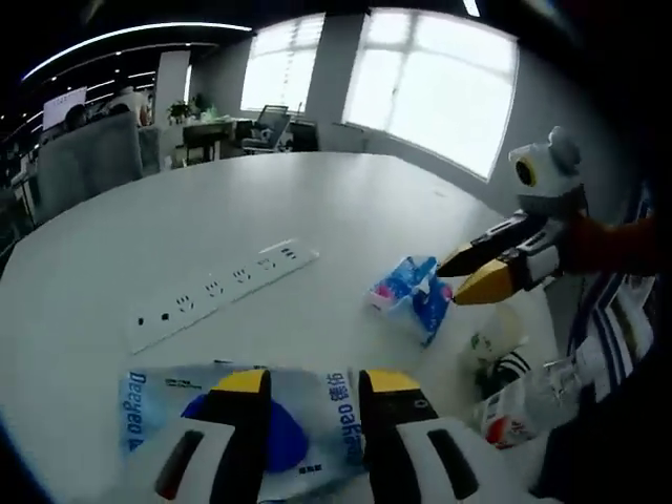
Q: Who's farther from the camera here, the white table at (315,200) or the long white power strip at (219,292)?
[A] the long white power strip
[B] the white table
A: B
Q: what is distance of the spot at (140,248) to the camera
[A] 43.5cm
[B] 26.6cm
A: B
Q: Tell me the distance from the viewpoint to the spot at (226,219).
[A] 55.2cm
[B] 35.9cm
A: B
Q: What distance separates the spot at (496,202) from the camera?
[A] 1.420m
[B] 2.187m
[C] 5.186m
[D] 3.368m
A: A
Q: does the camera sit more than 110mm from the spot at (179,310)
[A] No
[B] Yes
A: B
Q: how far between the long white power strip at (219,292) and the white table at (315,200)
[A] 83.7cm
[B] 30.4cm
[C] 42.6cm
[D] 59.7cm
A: B
